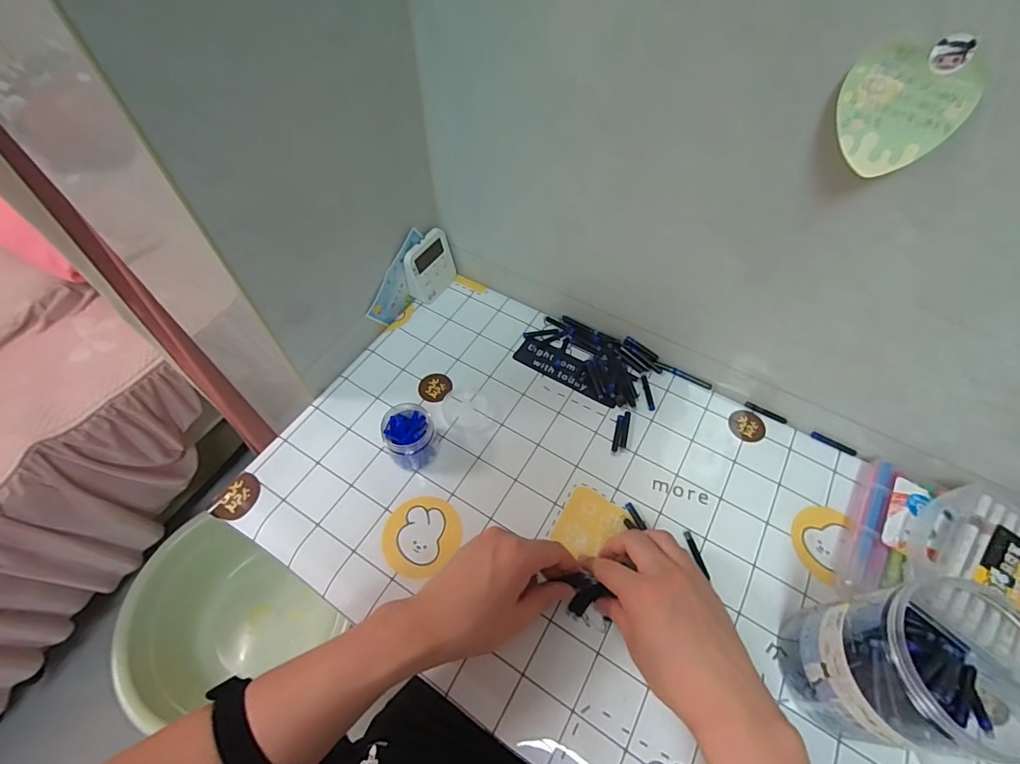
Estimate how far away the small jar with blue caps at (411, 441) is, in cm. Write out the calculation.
Edges: (408, 403), (408, 470)
Actual size ≈ 7.0 cm
Size in pixels = 470 − 403 = 67 px
Focal length ≈ 460 px
Distance = focal length × actual size / size in pixels = 460 × 7.0 / 67 = 48.1 cm
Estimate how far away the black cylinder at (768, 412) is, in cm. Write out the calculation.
Edges: (744, 403), (787, 422)
Actual size ≈ 5.6 cm
Size in pixels = √((787 − 744)² + (422 − 403)²) = 47 px
Distance = focal length × actual size / size in pixels = 460 × 5.6 / 47 = 54.8 cm
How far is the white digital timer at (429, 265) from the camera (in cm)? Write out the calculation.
Edges: (450, 248), (408, 291)
Actual size ≈ 7.9 cm
Size in pixels = √((450 − 408)² + (291 − 248)²) = 60 px
Distance = focal length × actual size / size in pixels = 460 × 7.9 / 60 = 60.6 cm
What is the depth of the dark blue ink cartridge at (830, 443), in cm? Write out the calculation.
Edges: (810, 433), (857, 455)
Actual size ≈ 5.8 cm
Size in pixels = √((857 − 810)² + (455 − 433)²) = 52 px
Distance = focal length × actual size / size in pixels = 460 × 5.8 / 52 = 51.3 cm
